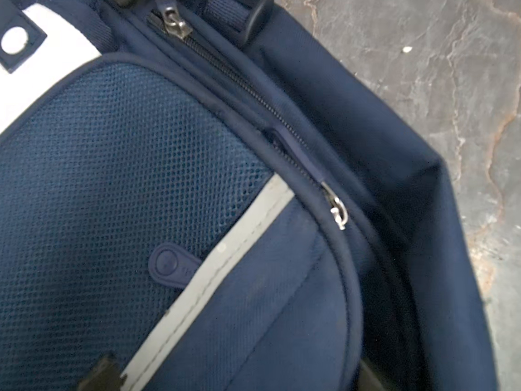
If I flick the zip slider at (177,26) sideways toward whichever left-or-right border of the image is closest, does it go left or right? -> Left.
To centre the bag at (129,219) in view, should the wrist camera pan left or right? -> Left.
